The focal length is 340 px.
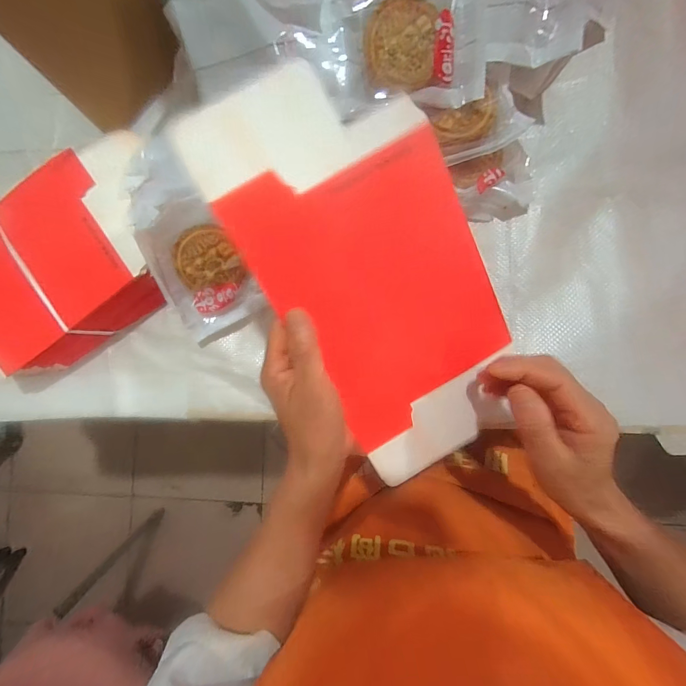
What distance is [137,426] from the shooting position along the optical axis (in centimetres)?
105.4

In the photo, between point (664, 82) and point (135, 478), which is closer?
point (664, 82)

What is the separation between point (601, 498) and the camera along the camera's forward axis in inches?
9.00

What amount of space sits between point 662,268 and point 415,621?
1.292 feet

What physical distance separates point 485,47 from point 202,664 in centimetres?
50.7

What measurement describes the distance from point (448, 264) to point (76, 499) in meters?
1.525

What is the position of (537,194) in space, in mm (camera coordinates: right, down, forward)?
(198, -152, 348)

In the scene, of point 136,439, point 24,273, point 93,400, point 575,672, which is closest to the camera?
point 575,672

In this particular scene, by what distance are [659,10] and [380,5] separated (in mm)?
305

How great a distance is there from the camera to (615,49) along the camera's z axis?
1.125 feet

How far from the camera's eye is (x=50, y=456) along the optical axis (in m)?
1.153

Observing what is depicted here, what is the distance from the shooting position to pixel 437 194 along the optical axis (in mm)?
221

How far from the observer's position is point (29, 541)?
112.4 cm

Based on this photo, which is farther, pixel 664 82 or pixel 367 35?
pixel 664 82

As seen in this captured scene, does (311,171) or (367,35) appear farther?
(367,35)

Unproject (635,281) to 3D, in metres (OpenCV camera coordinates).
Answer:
(0.293, -0.062, 0.342)

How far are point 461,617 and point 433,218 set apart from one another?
241 mm

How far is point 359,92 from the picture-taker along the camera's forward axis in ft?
0.954

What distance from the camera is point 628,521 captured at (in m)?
0.233

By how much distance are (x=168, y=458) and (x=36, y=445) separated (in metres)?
0.447

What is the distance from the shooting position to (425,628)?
0.187 metres

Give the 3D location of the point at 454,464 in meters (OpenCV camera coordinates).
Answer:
(0.140, 0.152, 0.427)

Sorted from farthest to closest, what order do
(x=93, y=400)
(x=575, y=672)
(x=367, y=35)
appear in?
(x=93, y=400), (x=367, y=35), (x=575, y=672)
